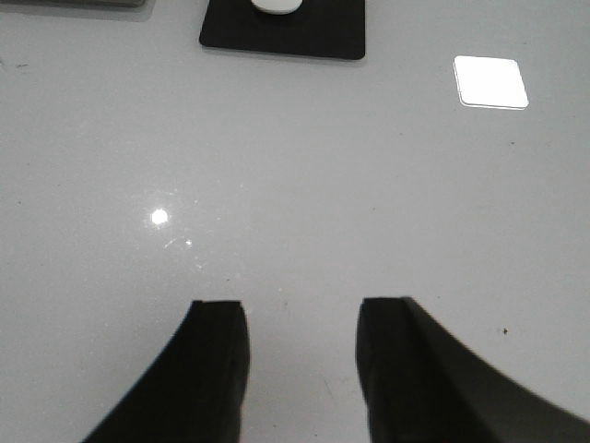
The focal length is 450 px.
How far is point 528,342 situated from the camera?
0.310m

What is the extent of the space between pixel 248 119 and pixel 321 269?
15.5cm

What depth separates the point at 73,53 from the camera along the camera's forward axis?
436 millimetres

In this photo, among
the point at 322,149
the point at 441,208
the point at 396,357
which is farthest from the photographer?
the point at 322,149

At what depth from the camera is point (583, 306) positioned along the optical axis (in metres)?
0.325

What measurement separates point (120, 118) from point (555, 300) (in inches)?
14.68

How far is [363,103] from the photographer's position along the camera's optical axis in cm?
42.0

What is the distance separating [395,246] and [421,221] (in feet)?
0.107

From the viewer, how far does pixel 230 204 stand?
0.355 m

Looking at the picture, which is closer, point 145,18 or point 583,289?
point 583,289

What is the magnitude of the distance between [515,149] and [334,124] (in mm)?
160

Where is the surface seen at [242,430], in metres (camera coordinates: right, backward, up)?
(-0.029, -0.273, -0.131)

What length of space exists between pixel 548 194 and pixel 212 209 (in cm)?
27.4

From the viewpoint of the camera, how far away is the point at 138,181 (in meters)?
0.363

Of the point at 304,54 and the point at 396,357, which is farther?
the point at 304,54

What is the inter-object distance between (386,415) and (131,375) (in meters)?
0.246

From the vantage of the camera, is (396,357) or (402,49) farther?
(402,49)

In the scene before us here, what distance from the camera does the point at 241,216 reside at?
1.148ft

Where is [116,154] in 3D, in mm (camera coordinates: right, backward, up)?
(-144, -375, 46)

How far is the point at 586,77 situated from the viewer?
45.5 cm

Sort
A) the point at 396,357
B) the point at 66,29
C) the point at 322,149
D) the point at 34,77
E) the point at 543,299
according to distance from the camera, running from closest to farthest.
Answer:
the point at 396,357 < the point at 543,299 < the point at 322,149 < the point at 34,77 < the point at 66,29

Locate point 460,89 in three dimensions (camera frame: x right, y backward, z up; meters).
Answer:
(0.161, -0.437, 0.117)

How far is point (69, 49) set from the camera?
0.438m
